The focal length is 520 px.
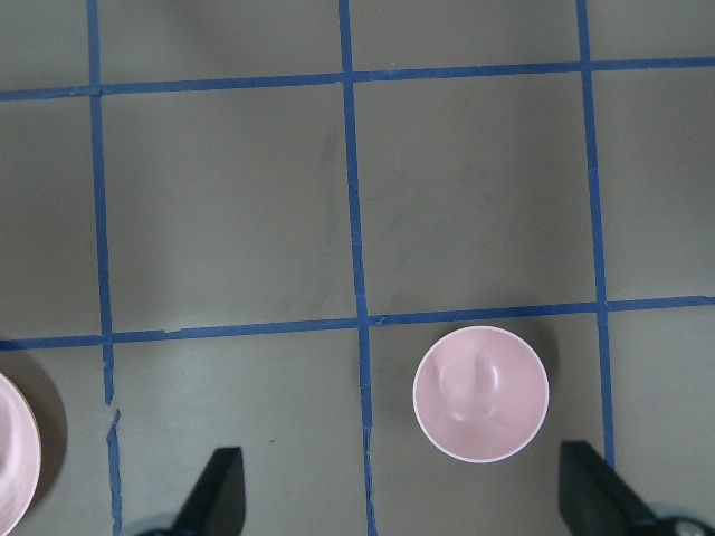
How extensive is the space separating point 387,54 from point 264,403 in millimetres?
360

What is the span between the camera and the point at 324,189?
503 millimetres

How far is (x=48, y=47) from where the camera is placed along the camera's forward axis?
1.619 ft

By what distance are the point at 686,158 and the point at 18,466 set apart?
71.2 centimetres

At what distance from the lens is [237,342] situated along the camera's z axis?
0.500 meters

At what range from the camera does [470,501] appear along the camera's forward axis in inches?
20.12

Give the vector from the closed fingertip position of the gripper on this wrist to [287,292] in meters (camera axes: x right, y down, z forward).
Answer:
(-0.081, -0.036, 0.342)

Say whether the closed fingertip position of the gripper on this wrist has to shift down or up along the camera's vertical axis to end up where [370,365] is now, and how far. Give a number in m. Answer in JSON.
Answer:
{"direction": "down", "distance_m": 0.036}

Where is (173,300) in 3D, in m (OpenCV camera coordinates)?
(-0.178, 0.030, 0.498)

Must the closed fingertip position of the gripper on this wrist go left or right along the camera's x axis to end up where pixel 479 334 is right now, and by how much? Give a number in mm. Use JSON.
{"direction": "right", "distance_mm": 103}

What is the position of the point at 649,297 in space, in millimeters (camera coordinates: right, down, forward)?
(289, 28, 514)

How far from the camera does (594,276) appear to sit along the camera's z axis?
51.3cm

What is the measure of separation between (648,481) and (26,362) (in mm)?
619

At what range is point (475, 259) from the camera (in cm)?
50.9

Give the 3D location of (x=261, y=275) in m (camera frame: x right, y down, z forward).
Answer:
(-0.094, 0.005, 0.501)

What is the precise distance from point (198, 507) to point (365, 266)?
1.302ft

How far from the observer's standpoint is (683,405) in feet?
1.691

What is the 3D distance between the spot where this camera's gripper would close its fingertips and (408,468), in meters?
0.376

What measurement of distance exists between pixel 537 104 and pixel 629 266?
184 millimetres

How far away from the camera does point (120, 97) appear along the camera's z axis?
1.627ft

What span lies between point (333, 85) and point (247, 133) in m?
0.095

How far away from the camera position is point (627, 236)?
513 mm
